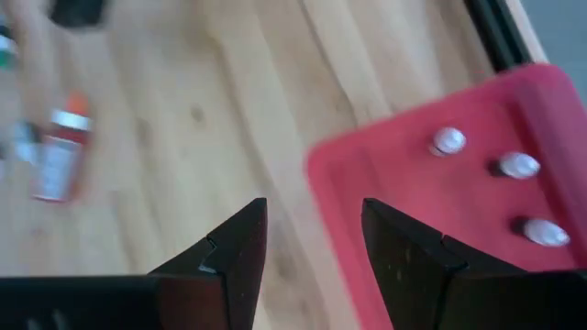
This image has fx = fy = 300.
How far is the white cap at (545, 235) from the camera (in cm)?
20.8
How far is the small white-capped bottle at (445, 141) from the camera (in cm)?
22.5
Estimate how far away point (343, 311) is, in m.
0.275
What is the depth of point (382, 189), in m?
0.275
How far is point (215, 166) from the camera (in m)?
0.306
